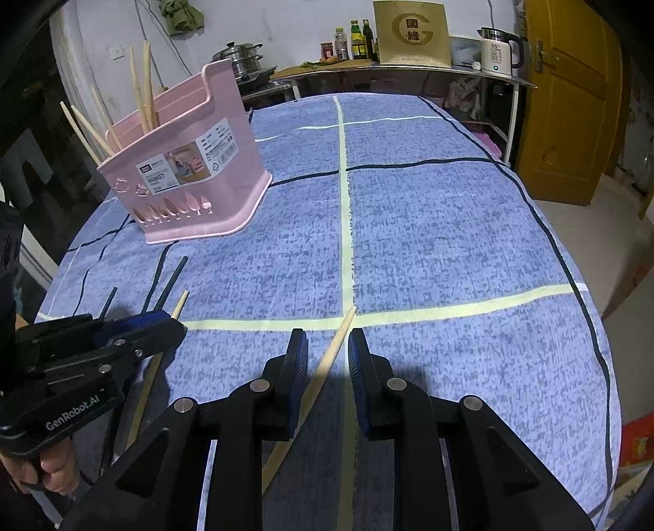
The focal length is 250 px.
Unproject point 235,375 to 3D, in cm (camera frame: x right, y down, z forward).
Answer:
(-4.9, 5.6, 12.5)

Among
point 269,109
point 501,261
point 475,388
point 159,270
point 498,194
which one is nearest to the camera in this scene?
point 475,388

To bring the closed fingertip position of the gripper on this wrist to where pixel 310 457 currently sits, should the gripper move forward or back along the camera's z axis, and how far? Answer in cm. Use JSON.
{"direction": "back", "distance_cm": 3.6}

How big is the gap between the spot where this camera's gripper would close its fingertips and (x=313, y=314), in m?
0.019

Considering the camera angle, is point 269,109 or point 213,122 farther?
point 269,109

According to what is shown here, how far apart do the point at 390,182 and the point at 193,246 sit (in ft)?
0.593

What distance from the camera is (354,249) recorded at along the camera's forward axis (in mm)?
161

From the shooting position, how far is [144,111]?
5.57 inches

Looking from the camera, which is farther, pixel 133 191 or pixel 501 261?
pixel 133 191

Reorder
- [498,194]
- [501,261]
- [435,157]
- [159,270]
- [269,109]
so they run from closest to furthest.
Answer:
1. [501,261]
2. [498,194]
3. [159,270]
4. [435,157]
5. [269,109]

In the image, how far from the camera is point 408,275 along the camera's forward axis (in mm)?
141

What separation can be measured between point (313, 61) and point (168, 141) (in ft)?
4.742

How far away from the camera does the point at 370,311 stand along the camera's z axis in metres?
0.133

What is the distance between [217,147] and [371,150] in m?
0.160

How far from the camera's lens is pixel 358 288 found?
143 mm

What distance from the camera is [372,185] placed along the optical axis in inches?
7.90

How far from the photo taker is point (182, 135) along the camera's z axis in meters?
0.133

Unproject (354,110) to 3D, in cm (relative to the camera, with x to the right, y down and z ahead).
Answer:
(4.8, -26.8, 34.8)

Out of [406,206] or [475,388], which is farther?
[406,206]

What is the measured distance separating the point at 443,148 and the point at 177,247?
0.290 m

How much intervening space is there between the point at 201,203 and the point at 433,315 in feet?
0.624

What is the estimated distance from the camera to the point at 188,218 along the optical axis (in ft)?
0.656

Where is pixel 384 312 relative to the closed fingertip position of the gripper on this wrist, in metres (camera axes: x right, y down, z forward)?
(0.030, -0.016, 0.002)

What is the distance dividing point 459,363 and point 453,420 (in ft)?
0.165

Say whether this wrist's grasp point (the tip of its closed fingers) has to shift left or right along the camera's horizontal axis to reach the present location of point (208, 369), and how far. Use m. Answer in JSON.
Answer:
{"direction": "left", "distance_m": 0.069}

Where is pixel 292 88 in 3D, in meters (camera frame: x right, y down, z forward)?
(-0.140, -0.797, 0.856)

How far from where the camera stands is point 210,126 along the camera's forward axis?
0.146m
